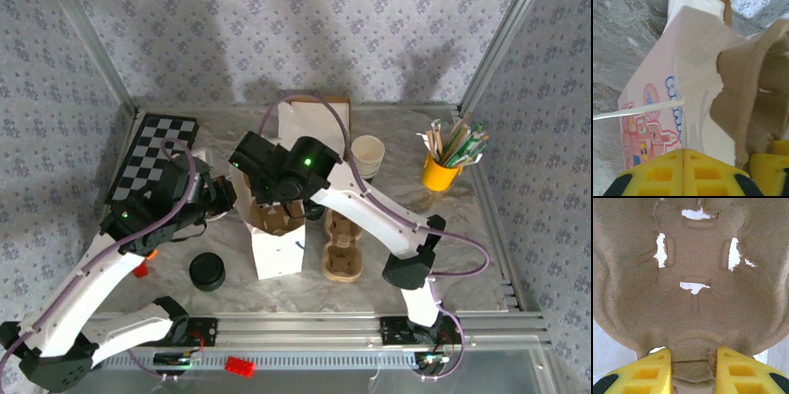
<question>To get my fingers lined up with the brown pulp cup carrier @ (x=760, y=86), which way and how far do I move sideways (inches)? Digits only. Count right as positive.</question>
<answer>3.1</answer>
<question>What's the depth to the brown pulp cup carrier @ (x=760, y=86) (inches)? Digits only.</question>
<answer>6.5</answer>
